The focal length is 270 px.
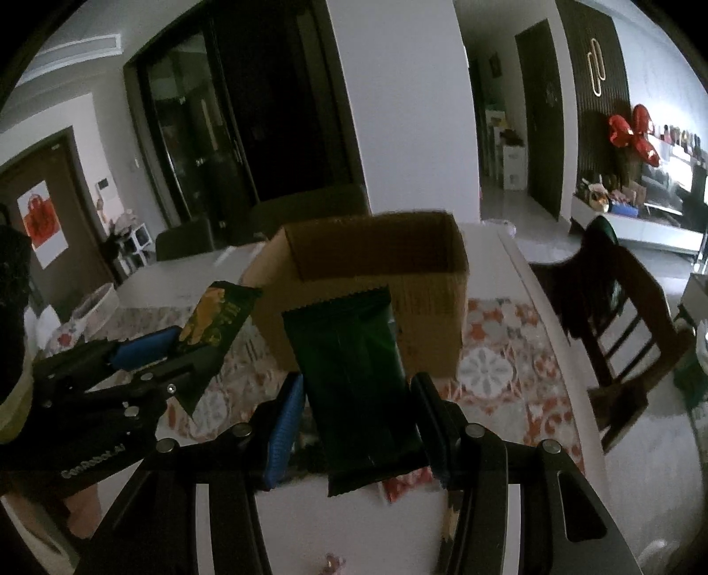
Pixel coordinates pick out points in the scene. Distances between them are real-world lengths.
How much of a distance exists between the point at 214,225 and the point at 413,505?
6.875ft

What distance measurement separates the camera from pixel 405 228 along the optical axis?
1.114ft

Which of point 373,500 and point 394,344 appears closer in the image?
point 394,344

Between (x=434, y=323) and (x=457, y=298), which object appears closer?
(x=457, y=298)

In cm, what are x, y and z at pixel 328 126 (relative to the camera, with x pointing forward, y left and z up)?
(129.6, 16.6, 100.5)

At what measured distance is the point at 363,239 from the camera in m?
0.361

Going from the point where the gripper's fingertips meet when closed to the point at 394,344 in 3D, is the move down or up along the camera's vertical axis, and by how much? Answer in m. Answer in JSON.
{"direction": "up", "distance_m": 0.020}

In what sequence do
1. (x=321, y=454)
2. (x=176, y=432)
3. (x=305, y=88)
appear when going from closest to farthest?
(x=321, y=454)
(x=176, y=432)
(x=305, y=88)

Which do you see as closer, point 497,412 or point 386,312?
point 386,312

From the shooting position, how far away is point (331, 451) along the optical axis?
0.106m

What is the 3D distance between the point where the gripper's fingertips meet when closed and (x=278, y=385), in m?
0.254

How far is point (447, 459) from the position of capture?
0.066m

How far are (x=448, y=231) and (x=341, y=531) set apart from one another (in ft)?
1.157

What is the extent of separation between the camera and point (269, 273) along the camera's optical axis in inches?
13.07

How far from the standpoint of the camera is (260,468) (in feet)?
0.201

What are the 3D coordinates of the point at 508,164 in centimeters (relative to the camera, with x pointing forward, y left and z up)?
(265.4, -184.0, 172.0)

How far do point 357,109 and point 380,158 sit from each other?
0.928 feet

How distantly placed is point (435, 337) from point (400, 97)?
4.129 feet

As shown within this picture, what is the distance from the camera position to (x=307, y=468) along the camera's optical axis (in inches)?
9.50

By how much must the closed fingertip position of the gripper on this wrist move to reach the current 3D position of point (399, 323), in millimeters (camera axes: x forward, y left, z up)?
(125, -38, 19)

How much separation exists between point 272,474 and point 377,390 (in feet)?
0.187

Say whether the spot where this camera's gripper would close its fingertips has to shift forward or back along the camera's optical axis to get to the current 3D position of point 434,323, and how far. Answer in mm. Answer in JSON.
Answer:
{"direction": "forward", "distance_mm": 119}

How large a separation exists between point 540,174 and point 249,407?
332.0 centimetres

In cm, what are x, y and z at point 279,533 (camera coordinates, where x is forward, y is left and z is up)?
(19.0, 7.7, -22.6)

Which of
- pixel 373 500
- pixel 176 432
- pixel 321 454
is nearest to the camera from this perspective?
pixel 373 500

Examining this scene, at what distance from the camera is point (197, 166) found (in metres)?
1.483

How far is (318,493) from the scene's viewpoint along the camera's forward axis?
22.4 cm
